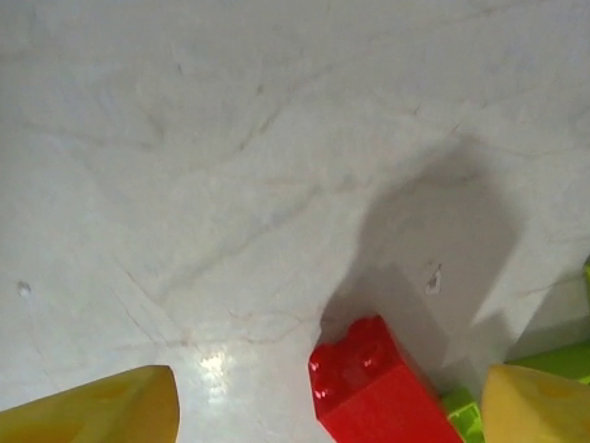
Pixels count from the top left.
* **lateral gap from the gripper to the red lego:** 0.6 inches right
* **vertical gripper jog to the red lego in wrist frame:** 2.0 inches down
